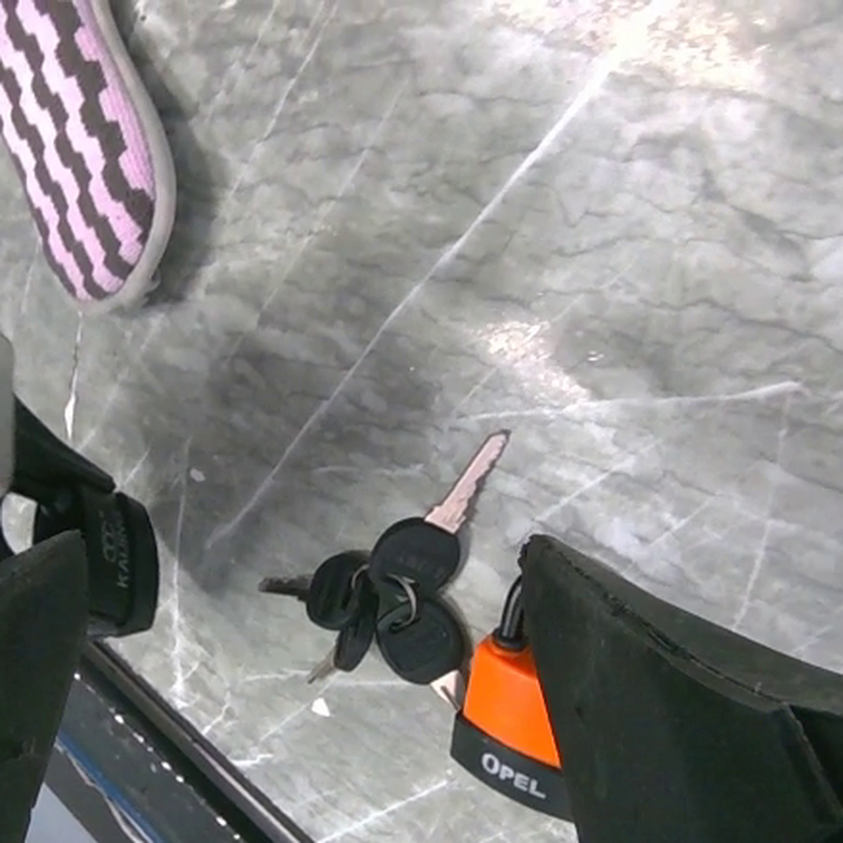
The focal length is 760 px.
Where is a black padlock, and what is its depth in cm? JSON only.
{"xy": [112, 522], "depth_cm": 29.1}
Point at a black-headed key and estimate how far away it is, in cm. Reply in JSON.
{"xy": [422, 637], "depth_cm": 24.6}
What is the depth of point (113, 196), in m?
0.259
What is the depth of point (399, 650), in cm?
25.0
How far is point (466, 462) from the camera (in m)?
0.230
